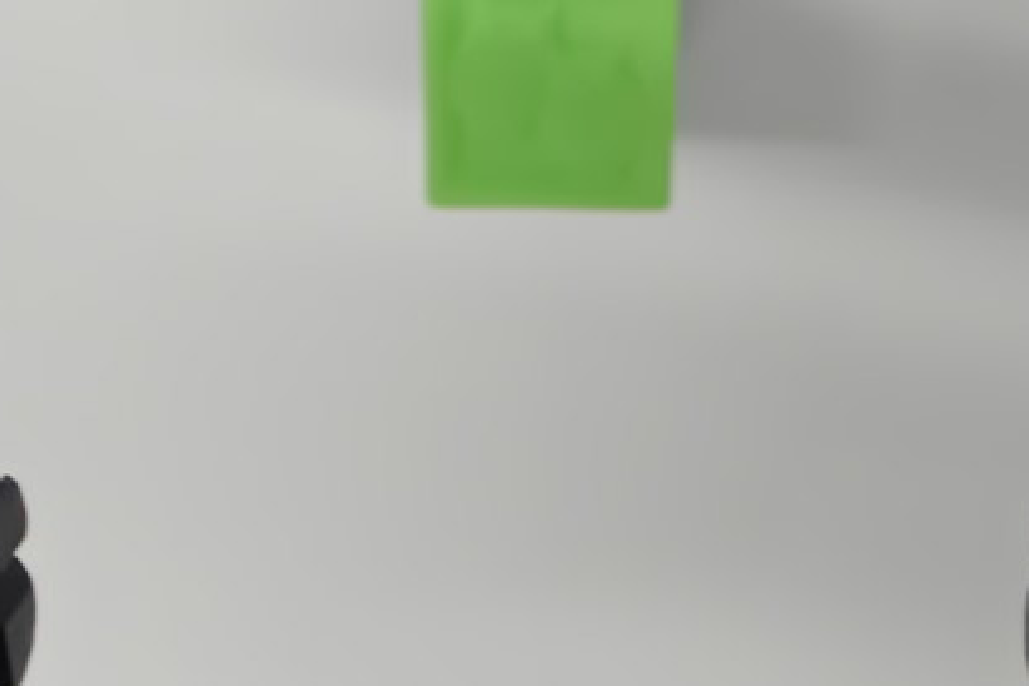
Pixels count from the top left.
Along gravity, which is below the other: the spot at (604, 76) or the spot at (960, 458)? The spot at (960, 458)
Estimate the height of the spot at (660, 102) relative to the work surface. Approximately 10.7 cm
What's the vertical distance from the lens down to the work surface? Approximately 37.0 cm
